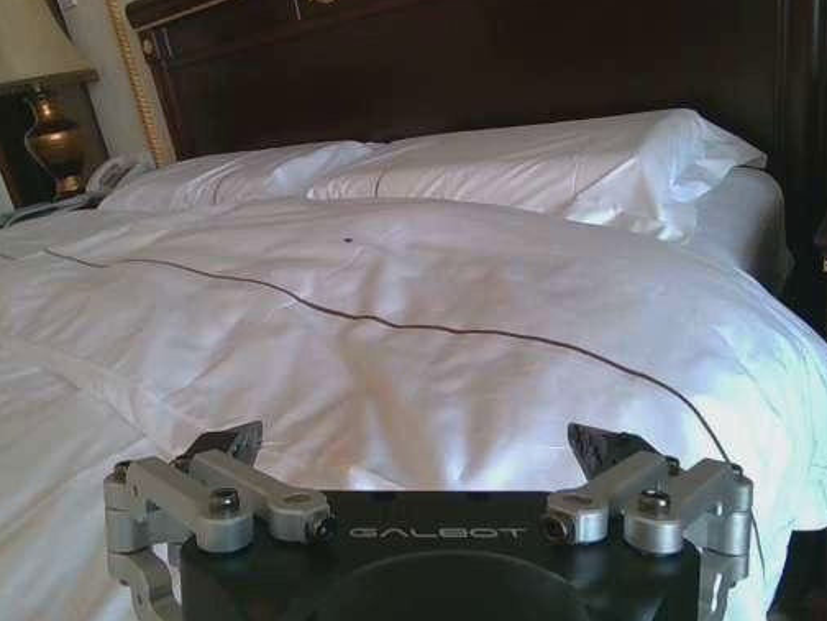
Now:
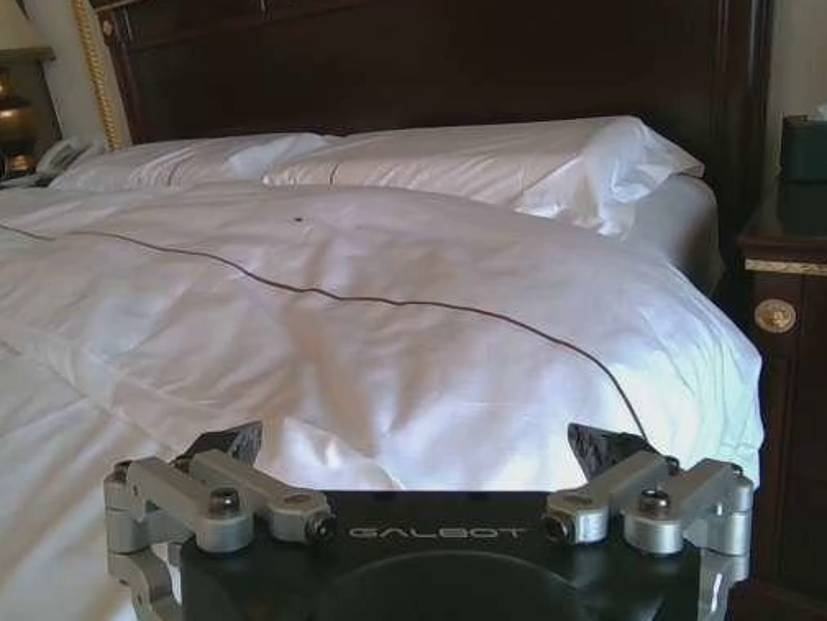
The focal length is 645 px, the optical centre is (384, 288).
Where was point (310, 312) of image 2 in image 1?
[367, 343]
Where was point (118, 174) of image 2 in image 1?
[165, 192]
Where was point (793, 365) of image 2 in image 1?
out of view
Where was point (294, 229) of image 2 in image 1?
[344, 250]
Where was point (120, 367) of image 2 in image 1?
[178, 405]
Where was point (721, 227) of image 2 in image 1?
[788, 220]
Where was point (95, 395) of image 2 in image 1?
[154, 434]
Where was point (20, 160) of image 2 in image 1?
[70, 180]
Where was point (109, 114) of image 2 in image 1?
[152, 131]
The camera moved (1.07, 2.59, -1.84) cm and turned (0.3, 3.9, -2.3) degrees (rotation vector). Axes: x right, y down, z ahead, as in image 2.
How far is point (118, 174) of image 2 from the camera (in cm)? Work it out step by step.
Same point in image 1: (165, 192)
Lens distortion: small
Corrected for the turn = (165, 192) rotated by (-0.3, -3.9, 2.3) degrees = (119, 183)
Parallax in y = 183 - 174 = 9 px, too small to triangulate
Depth ≈ 168.0 cm
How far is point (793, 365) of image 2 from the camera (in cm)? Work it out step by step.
Same point in image 1: out of view, so can't triangulate
Depth ≈ 76.8 cm
